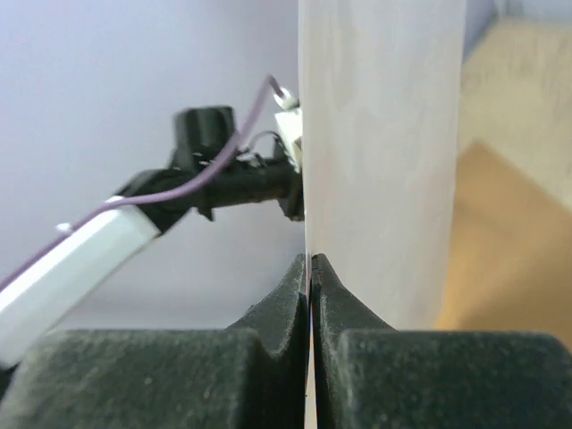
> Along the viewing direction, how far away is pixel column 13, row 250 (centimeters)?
60.4 cm
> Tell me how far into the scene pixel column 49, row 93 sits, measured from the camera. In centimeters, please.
52.8 cm
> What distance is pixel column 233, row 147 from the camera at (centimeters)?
45.7 cm
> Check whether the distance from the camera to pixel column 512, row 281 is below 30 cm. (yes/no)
no
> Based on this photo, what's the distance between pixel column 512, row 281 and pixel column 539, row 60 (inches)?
12.9 in
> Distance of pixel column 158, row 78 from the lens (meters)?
0.561 m
